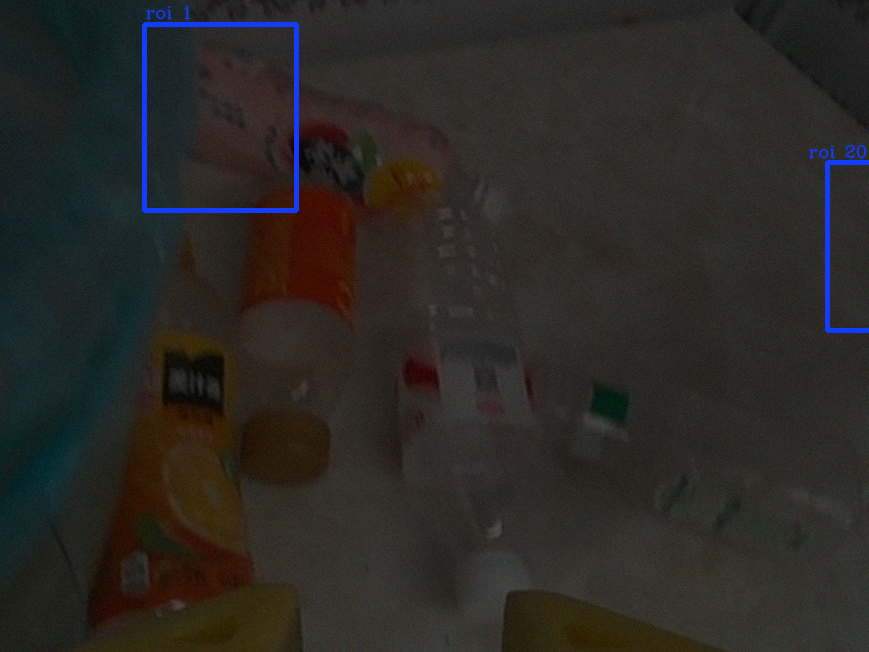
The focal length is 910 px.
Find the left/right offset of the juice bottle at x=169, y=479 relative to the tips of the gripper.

9.0 cm to the left

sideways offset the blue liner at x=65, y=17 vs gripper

7.8 cm to the left

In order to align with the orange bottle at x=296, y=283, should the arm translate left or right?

Left

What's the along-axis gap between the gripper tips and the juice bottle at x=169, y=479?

Approximately 21.6 cm

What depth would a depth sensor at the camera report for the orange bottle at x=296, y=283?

Approximately 43.6 cm

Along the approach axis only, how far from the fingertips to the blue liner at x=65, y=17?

Approximately 14.5 cm

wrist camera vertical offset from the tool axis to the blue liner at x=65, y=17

3.9 cm up

